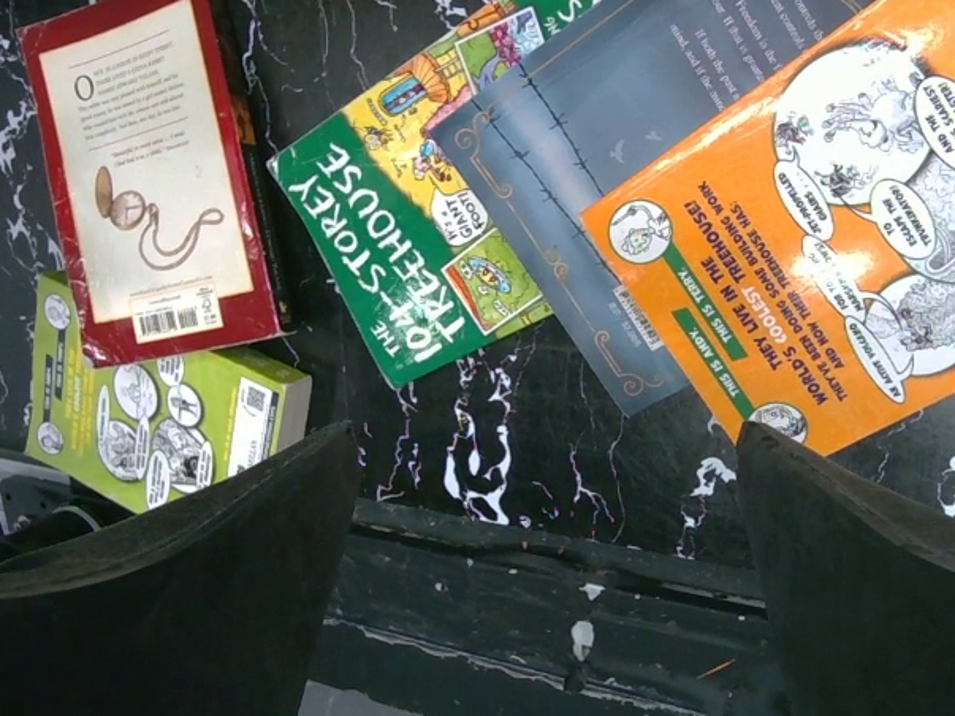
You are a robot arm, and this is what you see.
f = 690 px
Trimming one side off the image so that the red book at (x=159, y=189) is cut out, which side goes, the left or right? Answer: Left
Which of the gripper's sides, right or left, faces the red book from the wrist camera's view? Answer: Left
